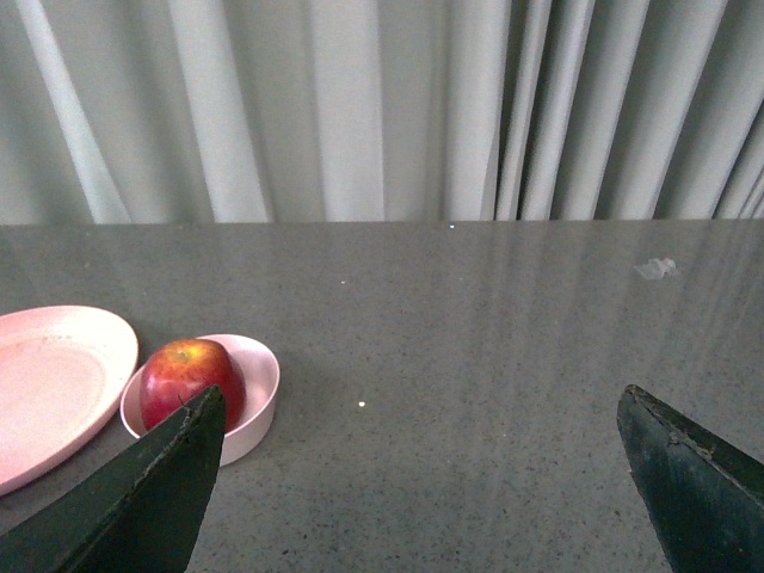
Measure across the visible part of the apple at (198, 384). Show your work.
Physical size ≈ 7.5 cm
Edges: (140, 384), (244, 385)
Size in the image = √((244 − 140)² + (385 − 384)²) = 104 px
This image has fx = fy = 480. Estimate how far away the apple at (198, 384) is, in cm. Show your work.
Depth = focal length × physical size ÷ size in the image = 480 × 7.5 ÷ 104 = 34.6 cm
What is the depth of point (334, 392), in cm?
42.6
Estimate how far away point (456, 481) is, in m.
0.348
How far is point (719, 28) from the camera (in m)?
0.578
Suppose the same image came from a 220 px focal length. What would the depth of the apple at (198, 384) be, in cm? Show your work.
Depth = focal length × physical size ÷ size in the image = 220 × 7.5 ÷ 104 = 15.9 cm
